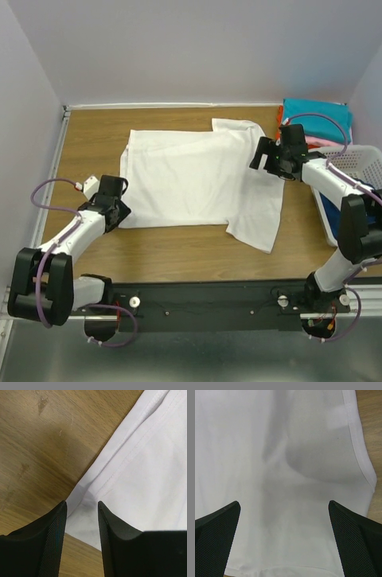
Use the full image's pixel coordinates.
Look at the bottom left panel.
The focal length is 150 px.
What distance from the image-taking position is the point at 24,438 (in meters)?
0.132

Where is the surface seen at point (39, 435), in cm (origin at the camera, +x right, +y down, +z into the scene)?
(-4.8, -4.3, 13.5)

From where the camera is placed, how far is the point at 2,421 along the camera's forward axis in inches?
4.89

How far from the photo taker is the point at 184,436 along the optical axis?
17.6cm

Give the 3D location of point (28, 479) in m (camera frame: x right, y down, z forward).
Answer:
(-0.062, -0.004, 0.143)

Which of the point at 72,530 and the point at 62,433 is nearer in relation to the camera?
the point at 62,433

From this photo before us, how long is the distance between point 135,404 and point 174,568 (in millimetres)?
155

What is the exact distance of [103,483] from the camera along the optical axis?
0.166 metres

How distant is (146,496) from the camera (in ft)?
0.612

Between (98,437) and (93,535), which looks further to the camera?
(93,535)

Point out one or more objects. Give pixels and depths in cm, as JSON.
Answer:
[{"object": "white t-shirt", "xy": [149, 468], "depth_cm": 17.6}]

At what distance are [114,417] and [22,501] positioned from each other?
4.81 inches

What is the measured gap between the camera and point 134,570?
0.042 metres

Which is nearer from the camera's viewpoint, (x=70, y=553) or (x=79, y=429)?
(x=79, y=429)

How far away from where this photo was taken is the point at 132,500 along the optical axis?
183 mm

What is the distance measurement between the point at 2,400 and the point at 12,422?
0.055ft

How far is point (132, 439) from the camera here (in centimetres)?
16.0

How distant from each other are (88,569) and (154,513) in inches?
4.41
